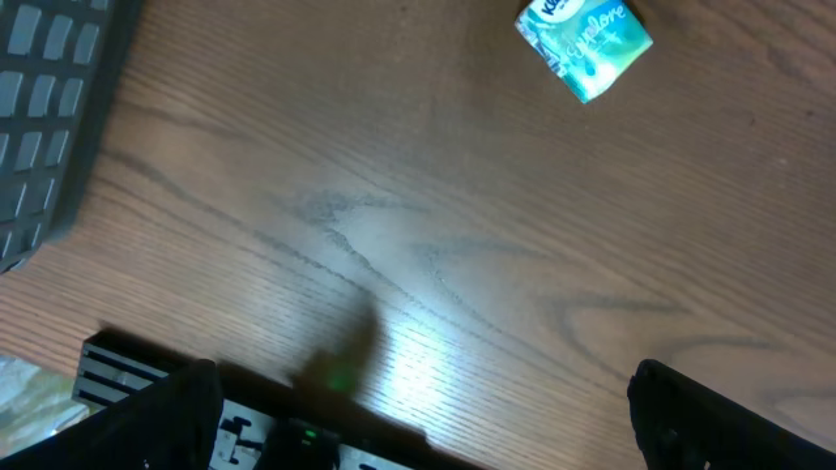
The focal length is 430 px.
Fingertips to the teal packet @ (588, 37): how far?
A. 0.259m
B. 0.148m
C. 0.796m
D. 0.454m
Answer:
A.
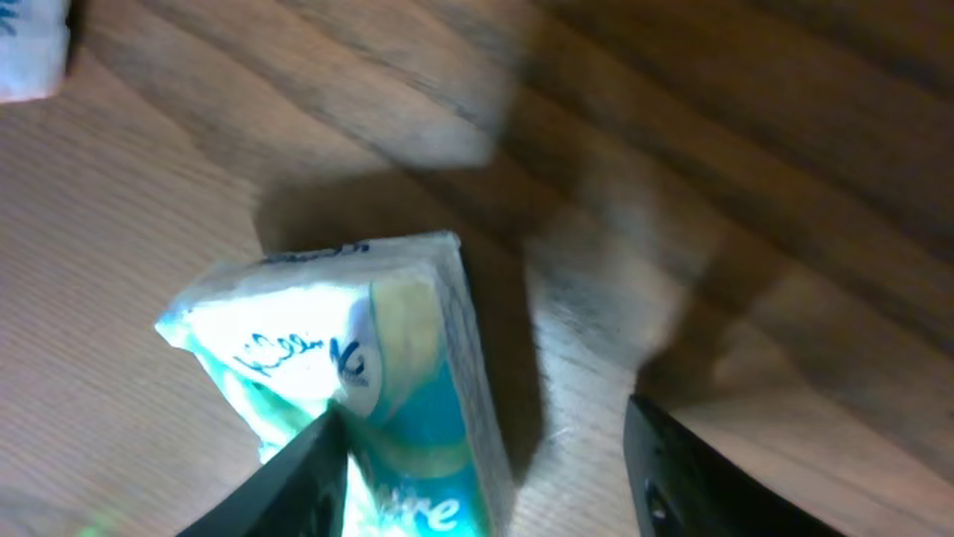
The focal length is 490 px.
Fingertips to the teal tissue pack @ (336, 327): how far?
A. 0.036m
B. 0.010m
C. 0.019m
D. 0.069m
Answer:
A.
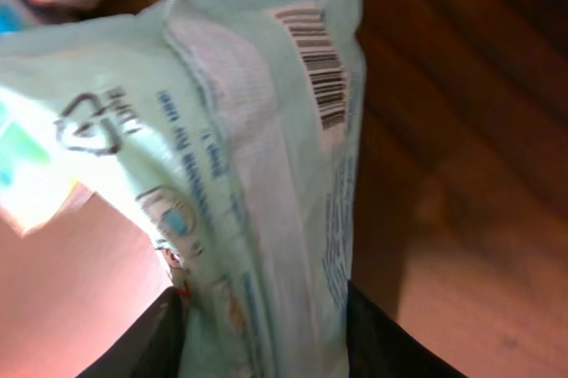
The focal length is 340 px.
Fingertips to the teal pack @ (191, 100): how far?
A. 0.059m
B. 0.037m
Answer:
A.
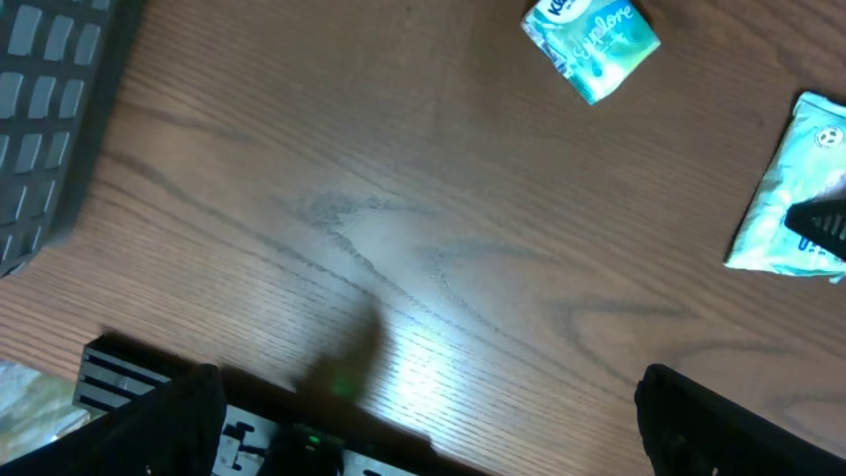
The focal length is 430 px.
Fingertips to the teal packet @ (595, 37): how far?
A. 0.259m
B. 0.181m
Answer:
A.
